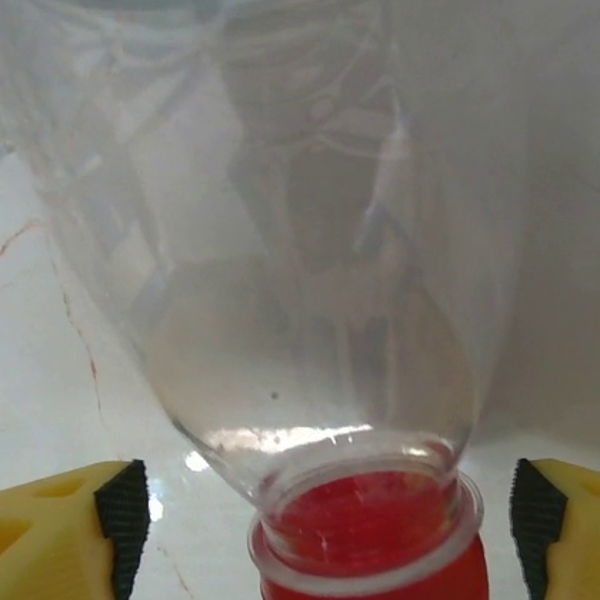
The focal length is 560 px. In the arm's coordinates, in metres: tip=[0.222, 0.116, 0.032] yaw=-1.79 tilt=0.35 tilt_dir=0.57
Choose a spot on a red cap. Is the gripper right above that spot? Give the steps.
Red cap: at (365, 569)
Going straight down, the gripper lands at: (333, 490)
Gap right in the image ≈ 0.010 m
Gap up in the image ≈ 0.003 m
Image right, in the arm's axes = (cos(yaw), sin(yaw)) = (cos(-1.79), sin(-1.79)) = (-0.217, -0.976)
Image up, in the arm's axes = (-sin(yaw), cos(yaw)) = (0.976, -0.217)
Move = gap right × image right + gap up × image up = 0.010 × (-0.217, -0.976) + 0.003 × (0.976, -0.217) = (0.001, -0.010) m
Goal = tip + move = (0.222, 0.116) + (0.001, -0.010) = (0.223, 0.106) m
Length of the move = √(0.001² + (-0.010)²) = 0.010 m
Lined up (within 0.02 m)? 0.010 < 0.02, so yes
